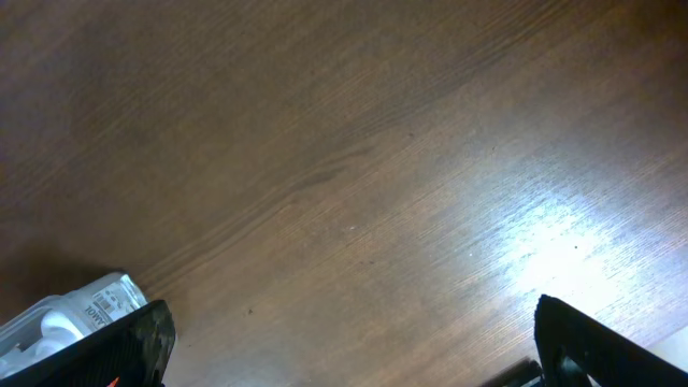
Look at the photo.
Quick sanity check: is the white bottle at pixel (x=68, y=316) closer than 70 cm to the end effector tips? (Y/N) Y
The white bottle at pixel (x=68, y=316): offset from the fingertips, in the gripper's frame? 24.1 cm left / 15.4 cm down / 15.7 cm forward
